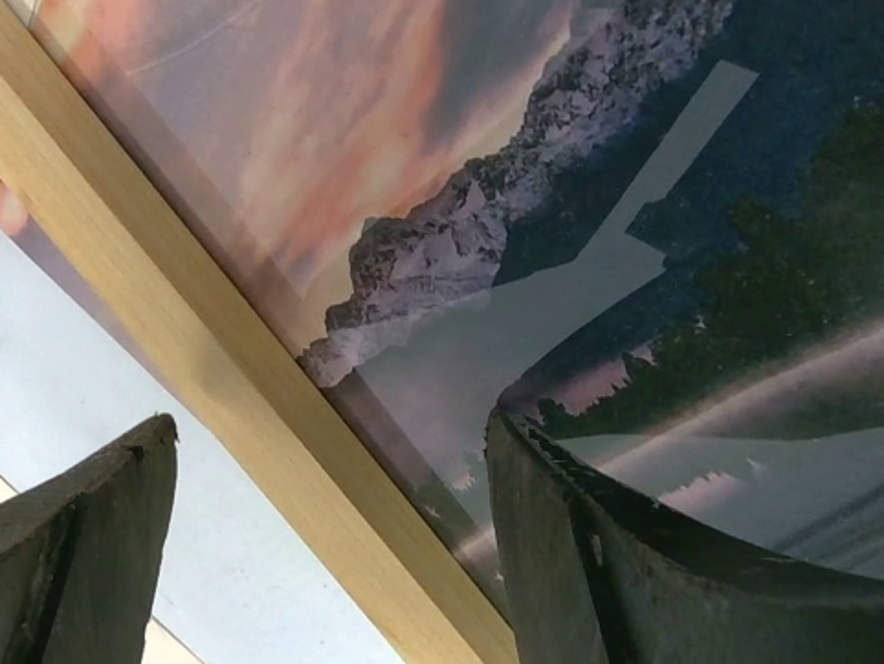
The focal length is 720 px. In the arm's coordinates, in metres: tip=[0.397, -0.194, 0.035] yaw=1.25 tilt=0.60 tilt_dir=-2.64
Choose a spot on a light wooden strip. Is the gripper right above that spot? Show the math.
Light wooden strip: pixel (17, 109)
Where the gripper would land: (367, 392)
Offset right in the image ≈ -0.073 m
Offset up in the image ≈ 0.060 m
Image right, in the arm's axes = (cos(yaw), sin(yaw)) = (cos(1.25), sin(1.25)) = (0.315, 0.949)
Image up, in the arm's axes = (-sin(yaw), cos(yaw)) = (-0.949, 0.315)
Move = offset right × image right + offset up × image up = -0.073 × (0.315, 0.949) + 0.060 × (-0.949, 0.315) = (-0.080, -0.050) m
Goal = tip + move = (0.397, -0.194) + (-0.080, -0.050) = (0.317, -0.244) m
Distance to move = √((-0.080)² + (-0.050)²) = 0.094 m
Lined up (within 0.02 m)? 0.094 ≥ 0.02, so no
